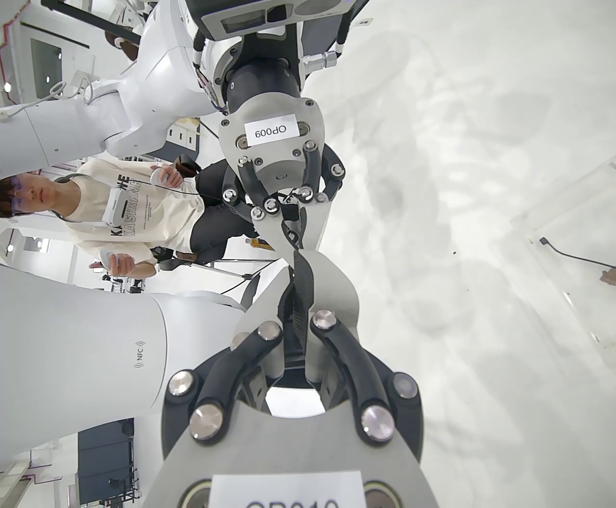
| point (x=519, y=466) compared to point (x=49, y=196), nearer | point (x=519, y=466) |
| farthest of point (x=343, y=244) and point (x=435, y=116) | point (x=343, y=244) |
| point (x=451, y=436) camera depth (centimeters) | 18 |
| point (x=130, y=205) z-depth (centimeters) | 91 |
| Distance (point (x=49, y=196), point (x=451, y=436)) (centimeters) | 112 |
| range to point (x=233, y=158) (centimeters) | 15 |
